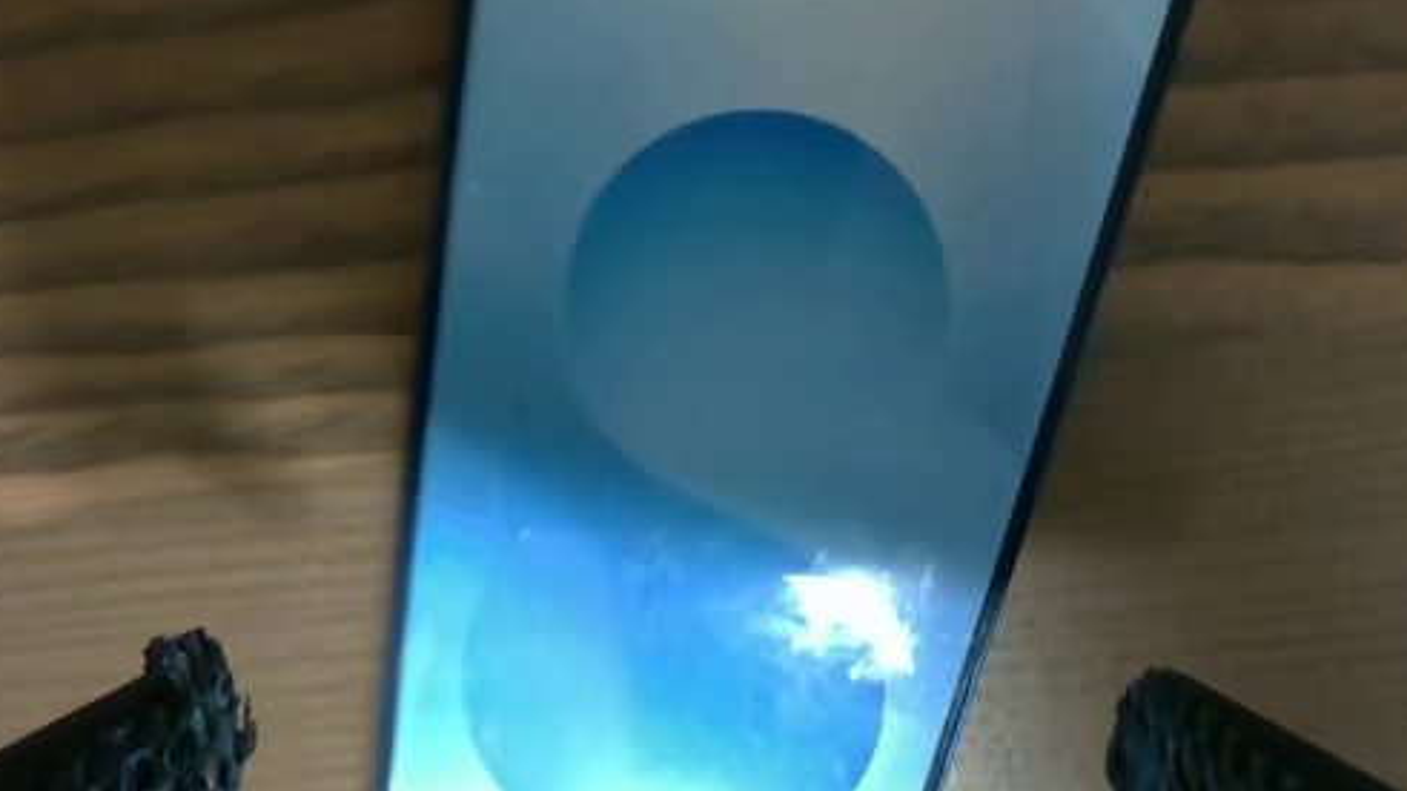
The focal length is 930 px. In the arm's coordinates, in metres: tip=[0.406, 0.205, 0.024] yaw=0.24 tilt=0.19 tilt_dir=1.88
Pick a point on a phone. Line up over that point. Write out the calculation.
Phone: at (812, 87)
Where the gripper would land: (671, 597)
Error right in the image ≈ 0.015 m
Error up in the image ≈ 0.063 m
Image right, in the arm's axes = (cos(yaw), sin(yaw)) = (cos(0.24), sin(0.24)) = (0.971, 0.238)
Image up, in the arm's axes = (-sin(yaw), cos(yaw)) = (-0.238, 0.971)
Move = error right · image right + error up · image up = 0.015 · (0.971, 0.238) + 0.063 · (-0.238, 0.971) = (0.000, 0.065) m
New position = tip + move = (0.406, 0.205) + (0.000, 0.065) = (0.406, 0.270) m
Distance to move = √(0.000² + 0.065²) = 0.065 m
Lined up before the move (within 0.02 m)? 0.065 ≥ 0.02, so no
